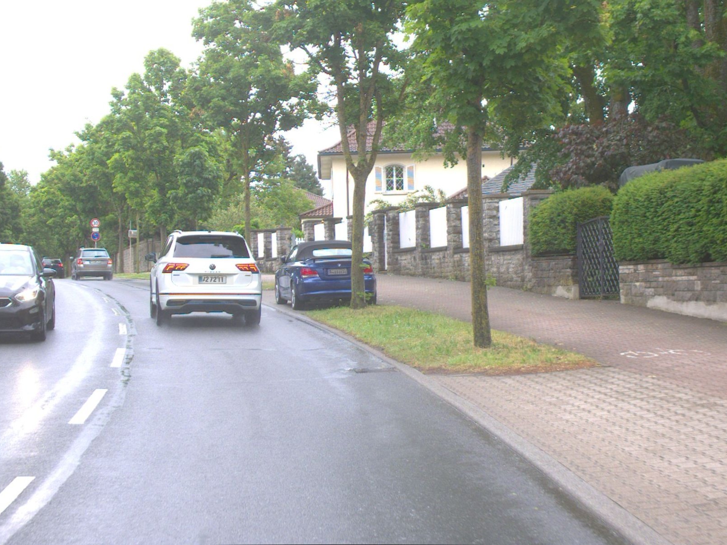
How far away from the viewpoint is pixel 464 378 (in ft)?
53.9

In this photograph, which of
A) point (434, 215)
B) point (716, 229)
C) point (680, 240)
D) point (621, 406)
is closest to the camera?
point (621, 406)

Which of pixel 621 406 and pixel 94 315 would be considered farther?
pixel 94 315

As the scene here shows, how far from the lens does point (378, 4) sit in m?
28.9

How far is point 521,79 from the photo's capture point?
19.0 m

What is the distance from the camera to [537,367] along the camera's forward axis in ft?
55.1

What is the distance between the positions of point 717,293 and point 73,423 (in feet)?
44.6

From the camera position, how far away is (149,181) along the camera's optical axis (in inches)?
3045

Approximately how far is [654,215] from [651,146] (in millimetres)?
7719

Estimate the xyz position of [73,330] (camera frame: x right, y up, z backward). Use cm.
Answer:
(-455, -90, -2434)

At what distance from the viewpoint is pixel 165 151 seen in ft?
211

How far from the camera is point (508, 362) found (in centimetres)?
1707

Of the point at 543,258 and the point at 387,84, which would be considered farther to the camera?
the point at 543,258

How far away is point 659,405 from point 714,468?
10.5 ft

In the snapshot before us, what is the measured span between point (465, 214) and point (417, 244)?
17.1 ft

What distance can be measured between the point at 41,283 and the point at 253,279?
3874 millimetres

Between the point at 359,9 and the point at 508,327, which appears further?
the point at 359,9

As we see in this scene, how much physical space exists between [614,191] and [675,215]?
563cm

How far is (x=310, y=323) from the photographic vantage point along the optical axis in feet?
85.3

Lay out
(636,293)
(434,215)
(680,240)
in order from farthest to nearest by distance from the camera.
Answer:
(434,215)
(636,293)
(680,240)

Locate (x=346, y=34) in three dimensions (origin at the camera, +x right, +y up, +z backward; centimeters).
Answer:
(-31, 442, -2913)

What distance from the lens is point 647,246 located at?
2680 cm

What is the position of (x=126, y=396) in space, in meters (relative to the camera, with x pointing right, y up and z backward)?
(-2.22, -1.16, -14.55)
